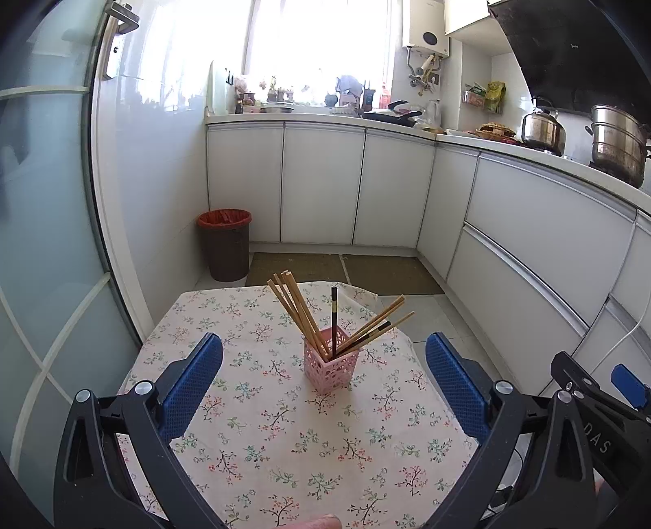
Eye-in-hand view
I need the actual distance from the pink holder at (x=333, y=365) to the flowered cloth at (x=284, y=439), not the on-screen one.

Close to 14.8 cm.

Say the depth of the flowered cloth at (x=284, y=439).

Estimated at 32.4 cm.

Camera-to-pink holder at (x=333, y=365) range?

Close to 37.0 cm.

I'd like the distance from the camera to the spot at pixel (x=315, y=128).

That's 106.1 cm.

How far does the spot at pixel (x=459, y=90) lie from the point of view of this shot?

Estimated at 115.5 cm.

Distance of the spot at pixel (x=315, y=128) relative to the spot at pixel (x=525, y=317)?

~116.0 cm

